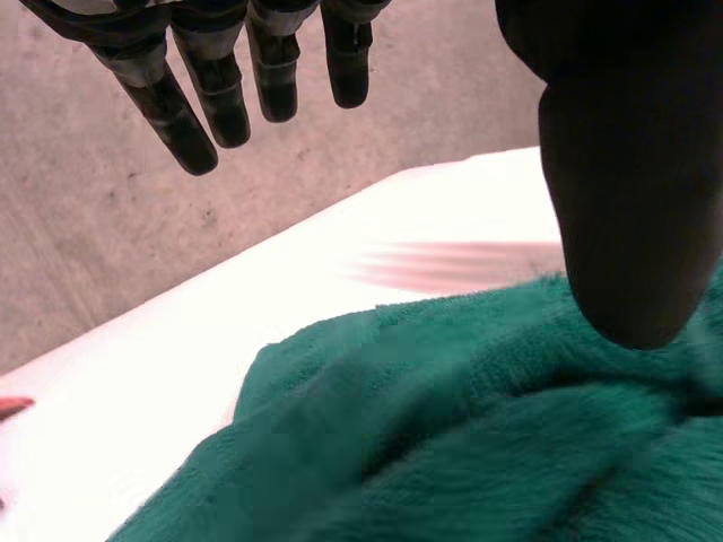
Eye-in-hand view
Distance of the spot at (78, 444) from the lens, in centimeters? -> 31.5
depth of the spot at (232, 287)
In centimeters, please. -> 55.8
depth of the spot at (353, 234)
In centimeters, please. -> 60.3
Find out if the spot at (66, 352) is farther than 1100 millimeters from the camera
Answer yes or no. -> No
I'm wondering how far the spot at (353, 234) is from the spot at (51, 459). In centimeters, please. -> 40.4
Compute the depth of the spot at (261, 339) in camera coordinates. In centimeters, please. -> 38.5
